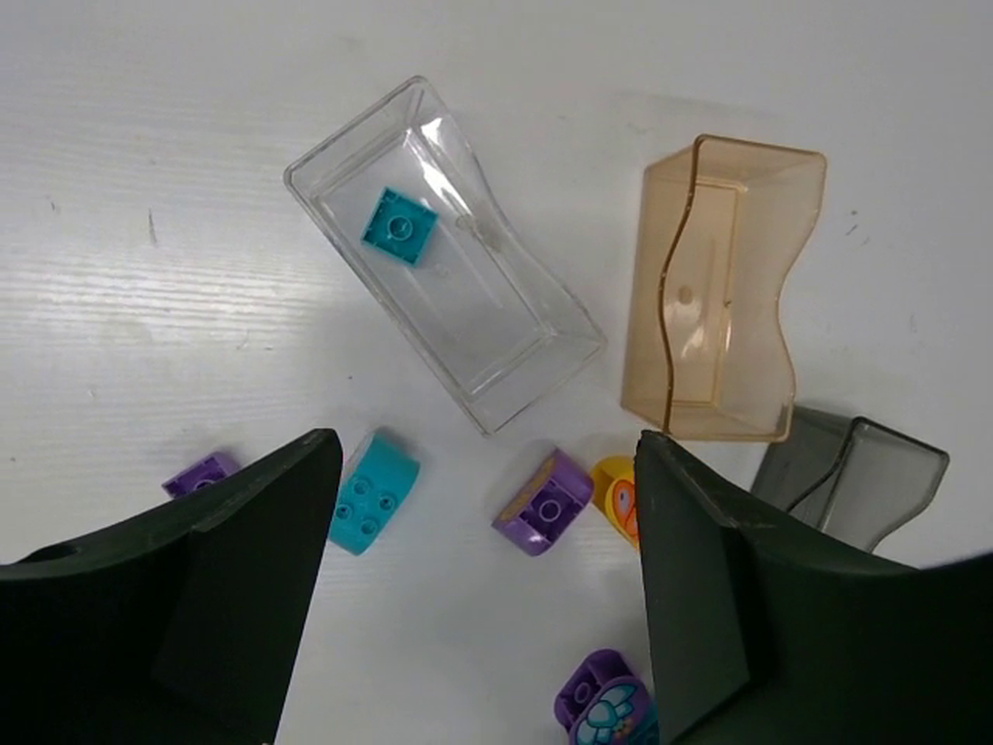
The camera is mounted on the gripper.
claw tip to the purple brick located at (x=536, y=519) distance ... 23.1 centimetres.
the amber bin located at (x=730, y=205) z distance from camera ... 38.7 centimetres.
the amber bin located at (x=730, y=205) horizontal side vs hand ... Right.
